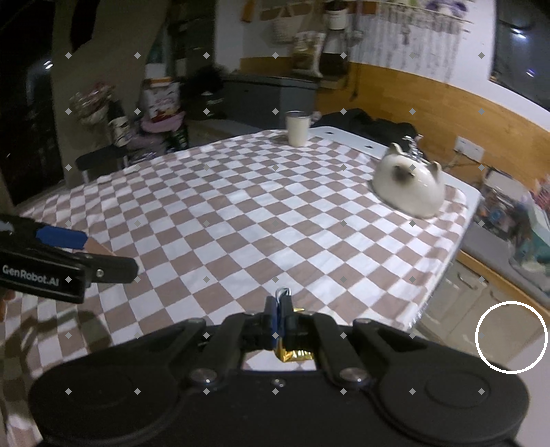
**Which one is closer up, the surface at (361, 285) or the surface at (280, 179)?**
Closer: the surface at (361, 285)

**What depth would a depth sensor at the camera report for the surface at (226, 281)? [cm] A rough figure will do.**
That's 32 cm.

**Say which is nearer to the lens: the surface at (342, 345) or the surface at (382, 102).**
It's the surface at (342, 345).

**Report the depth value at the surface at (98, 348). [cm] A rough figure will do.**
It's roughly 22 cm from the lens.

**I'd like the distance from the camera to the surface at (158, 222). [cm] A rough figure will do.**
Maybe 41 cm.

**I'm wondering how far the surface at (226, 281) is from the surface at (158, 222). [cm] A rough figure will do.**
Roughly 19 cm.

